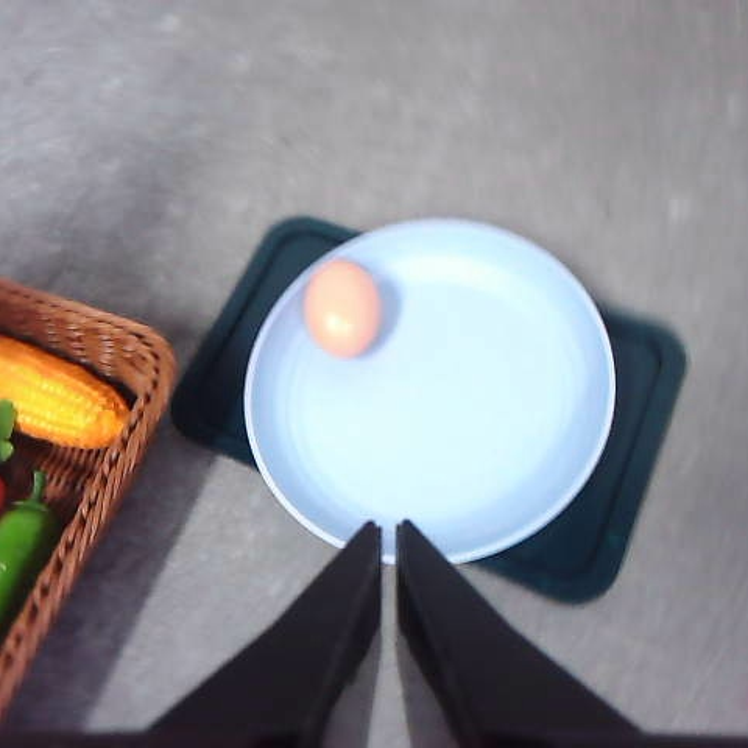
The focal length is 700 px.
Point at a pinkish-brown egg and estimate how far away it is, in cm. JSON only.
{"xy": [343, 307], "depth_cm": 38.6}
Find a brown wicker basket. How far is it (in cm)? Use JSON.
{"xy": [142, 354], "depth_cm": 37.4}
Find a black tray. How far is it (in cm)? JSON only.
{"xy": [638, 452], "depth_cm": 36.9}
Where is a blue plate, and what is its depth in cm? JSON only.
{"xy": [474, 413], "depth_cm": 39.0}
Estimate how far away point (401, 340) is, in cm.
41.4
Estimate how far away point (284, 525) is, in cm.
38.9
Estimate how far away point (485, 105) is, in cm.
48.5
